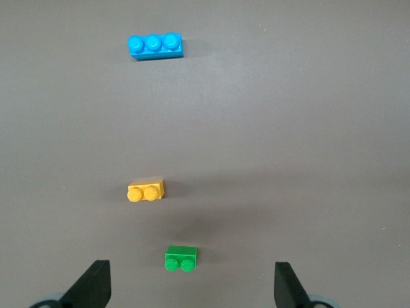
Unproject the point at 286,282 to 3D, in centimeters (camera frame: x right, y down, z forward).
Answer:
(3.7, 5.8, 12.2)

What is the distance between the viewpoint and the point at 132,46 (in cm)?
50.3

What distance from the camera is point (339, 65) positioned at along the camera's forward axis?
1.769 feet

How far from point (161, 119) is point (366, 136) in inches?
16.38

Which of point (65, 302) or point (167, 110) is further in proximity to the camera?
point (167, 110)

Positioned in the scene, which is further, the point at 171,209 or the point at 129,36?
the point at 171,209

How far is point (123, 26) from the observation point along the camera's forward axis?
0.538 meters

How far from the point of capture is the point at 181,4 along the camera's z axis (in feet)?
1.739

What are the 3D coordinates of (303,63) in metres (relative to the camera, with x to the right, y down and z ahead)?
(0.191, -0.175, 0.540)

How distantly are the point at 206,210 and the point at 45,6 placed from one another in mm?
503

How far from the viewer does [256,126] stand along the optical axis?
56.0 centimetres

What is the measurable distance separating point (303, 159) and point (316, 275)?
26.6 cm

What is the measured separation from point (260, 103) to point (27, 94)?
0.461m

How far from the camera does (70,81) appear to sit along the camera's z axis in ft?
1.821

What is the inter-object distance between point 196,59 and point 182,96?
75 mm

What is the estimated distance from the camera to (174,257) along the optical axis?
0.560 meters

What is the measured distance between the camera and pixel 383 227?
58.3 centimetres

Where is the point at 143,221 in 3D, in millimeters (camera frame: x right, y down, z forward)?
(-131, 143, 593)

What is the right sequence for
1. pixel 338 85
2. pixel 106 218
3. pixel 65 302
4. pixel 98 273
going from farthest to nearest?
pixel 106 218
pixel 338 85
pixel 98 273
pixel 65 302

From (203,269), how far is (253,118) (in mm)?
344

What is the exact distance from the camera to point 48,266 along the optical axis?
61.2 centimetres

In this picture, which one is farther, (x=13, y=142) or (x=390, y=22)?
(x=13, y=142)

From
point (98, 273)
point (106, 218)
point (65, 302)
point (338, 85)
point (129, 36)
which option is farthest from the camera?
point (106, 218)
